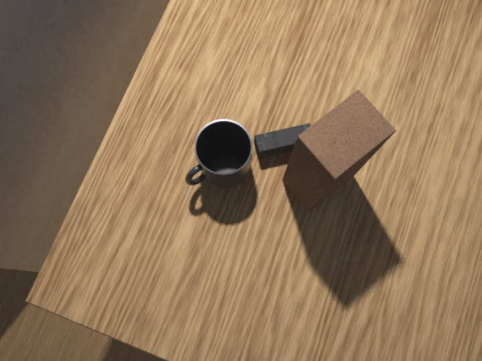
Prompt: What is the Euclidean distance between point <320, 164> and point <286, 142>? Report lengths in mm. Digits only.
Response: 199

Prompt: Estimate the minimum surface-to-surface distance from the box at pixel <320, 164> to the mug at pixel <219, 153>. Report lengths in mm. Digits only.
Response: 55

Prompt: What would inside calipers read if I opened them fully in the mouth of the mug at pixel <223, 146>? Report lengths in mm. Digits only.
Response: 81

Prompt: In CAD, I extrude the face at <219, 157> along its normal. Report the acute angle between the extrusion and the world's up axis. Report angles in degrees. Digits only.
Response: 0

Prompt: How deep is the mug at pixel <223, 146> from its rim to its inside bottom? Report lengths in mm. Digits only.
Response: 98

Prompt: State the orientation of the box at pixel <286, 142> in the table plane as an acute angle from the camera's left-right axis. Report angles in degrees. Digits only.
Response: 13

